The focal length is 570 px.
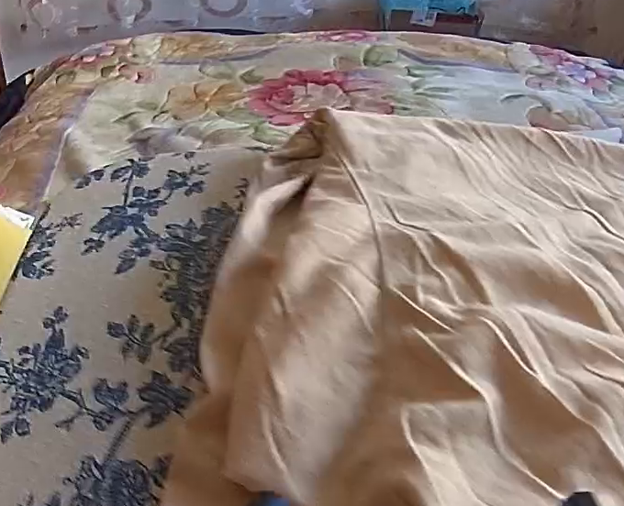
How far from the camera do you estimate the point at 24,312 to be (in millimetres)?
207

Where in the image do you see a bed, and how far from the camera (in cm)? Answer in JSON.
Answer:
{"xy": [105, 336], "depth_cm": 19.6}

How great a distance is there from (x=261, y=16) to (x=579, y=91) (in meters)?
1.118

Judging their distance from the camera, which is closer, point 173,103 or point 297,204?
point 297,204

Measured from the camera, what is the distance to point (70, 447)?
0.161m

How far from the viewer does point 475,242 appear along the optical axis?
19.9 centimetres

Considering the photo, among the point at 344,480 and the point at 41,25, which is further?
the point at 41,25

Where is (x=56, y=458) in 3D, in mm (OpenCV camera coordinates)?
(-83, 59, 158)

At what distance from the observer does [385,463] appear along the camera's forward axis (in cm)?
13.4

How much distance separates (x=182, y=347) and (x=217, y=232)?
0.063m

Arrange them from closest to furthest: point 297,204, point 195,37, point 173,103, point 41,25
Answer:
point 297,204, point 173,103, point 195,37, point 41,25

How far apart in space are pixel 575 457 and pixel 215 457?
100 millimetres

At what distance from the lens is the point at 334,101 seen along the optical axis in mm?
958

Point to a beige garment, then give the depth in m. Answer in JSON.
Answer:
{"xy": [619, 336], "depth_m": 0.167}

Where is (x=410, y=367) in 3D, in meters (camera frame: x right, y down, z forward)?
(0.028, 0.033, 0.158)

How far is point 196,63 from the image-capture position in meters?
1.083

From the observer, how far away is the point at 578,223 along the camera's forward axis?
8.86 inches

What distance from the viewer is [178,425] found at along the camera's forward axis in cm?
16.6

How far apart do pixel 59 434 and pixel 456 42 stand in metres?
1.232
